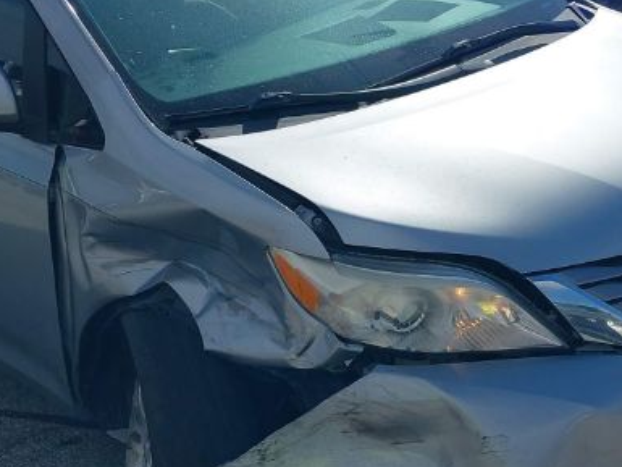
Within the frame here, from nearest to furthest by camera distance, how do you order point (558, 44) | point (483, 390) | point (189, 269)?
point (483, 390), point (189, 269), point (558, 44)

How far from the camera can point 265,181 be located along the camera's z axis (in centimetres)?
272

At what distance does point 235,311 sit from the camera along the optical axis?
2.74m

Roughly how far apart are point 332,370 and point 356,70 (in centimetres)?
103

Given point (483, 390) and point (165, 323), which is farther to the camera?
point (165, 323)

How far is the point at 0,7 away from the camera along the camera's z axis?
3486 mm

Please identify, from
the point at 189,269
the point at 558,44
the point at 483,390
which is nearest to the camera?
the point at 483,390

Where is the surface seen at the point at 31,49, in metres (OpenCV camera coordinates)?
(-0.75, -0.50, 3.32)

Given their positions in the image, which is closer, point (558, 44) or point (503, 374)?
point (503, 374)

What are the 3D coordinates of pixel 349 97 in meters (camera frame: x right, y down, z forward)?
(0.10, -0.35, 3.10)

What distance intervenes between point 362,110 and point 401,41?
479 millimetres

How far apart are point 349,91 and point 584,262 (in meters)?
0.88

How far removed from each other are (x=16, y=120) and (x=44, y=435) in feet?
4.16

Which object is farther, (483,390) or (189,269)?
(189,269)

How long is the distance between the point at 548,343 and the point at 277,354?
1.91 ft

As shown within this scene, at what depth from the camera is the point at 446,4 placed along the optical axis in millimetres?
3749

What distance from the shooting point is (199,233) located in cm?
283

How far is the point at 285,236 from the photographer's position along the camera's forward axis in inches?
103

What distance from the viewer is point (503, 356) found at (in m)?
2.46

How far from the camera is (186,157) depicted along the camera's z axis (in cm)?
288

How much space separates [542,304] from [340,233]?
448 mm

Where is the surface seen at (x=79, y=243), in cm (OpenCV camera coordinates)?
(-60, 3, 317)

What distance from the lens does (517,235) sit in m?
2.56
